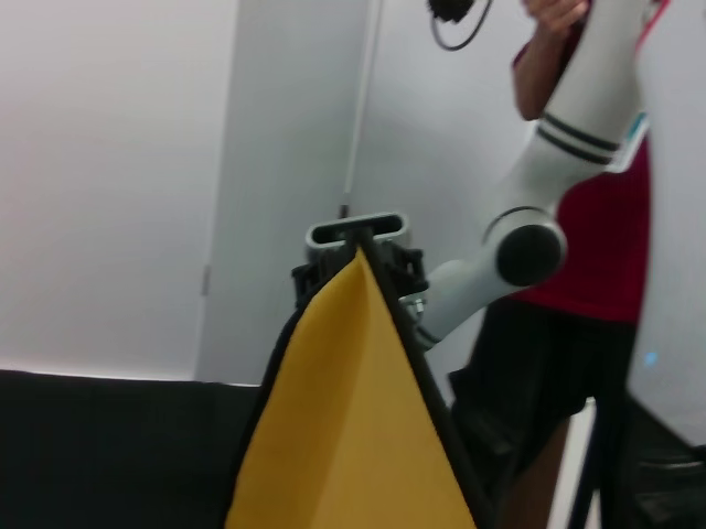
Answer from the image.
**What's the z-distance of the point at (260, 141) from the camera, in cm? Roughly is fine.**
Approximately 91 centimeters.

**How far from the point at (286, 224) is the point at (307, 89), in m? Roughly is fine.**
Straight line: 0.19 meters.

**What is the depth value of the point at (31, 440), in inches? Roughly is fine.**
The depth is 28 inches.

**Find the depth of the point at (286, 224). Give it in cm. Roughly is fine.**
The point at (286, 224) sits about 94 centimeters away.

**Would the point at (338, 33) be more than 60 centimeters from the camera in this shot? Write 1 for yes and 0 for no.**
1

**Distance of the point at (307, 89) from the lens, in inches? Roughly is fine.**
Estimated at 36 inches.

